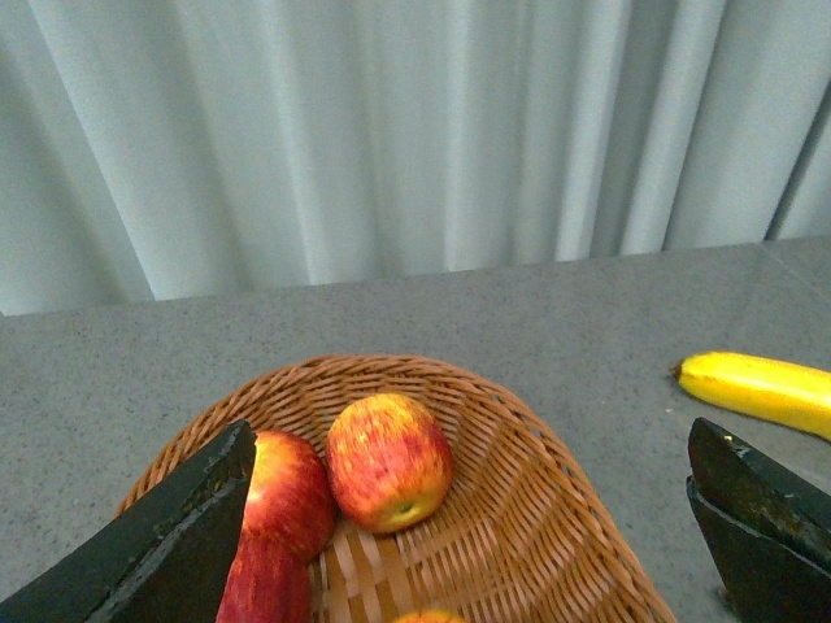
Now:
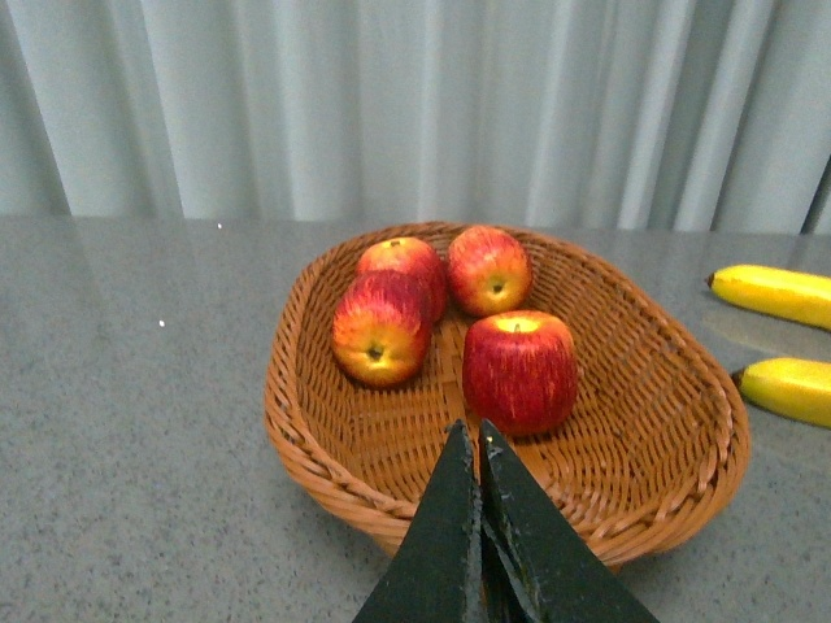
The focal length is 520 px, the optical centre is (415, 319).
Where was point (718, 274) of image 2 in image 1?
[687, 367]
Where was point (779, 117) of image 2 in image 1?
[741, 111]
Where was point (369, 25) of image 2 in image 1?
[196, 38]
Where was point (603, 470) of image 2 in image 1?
out of view
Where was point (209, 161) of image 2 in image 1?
[18, 242]
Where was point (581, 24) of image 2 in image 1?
[487, 18]
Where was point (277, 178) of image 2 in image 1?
[120, 247]
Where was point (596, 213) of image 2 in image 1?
[530, 241]
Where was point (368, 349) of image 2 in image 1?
out of view
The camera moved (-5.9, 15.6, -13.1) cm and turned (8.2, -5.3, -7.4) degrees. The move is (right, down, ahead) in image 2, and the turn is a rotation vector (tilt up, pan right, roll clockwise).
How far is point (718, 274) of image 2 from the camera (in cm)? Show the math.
Same point in image 1: (687, 367)
Lens distortion: small
Corrected for the turn = (687, 367) rotated by (-8.2, 5.3, 7.4) degrees = (747, 490)
Parallax in y = 490 − 274 = 216 px
Pixels from centre = 490 − 319 = 171 px
Depth = (focal length × move down − pixels from centre × move ahead) / parallax = (520 × 15.6 − 171 × (-13.1)) / 216 = (8112 − (-2240.1)) / 216 = 10352.1 / 216 = 47.9 cm
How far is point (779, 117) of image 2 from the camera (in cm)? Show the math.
Same point in image 1: (741, 111)
Lens distortion: small
Corrected for the turn = (741, 111) rotated by (-8.2, 5.3, 7.4) degrees = (817, 229)
Parallax in y = 229 − 117 = 112 px
Pixels from centre = 229 − 319 = -90 px
Depth = (focal length × move down − pixels from centre × move ahead) / parallax = (520 × 15.6 − (-90) × (-13.1)) / 112 = (8112 − 1179) / 112 = 6933 / 112 = 61.9 cm
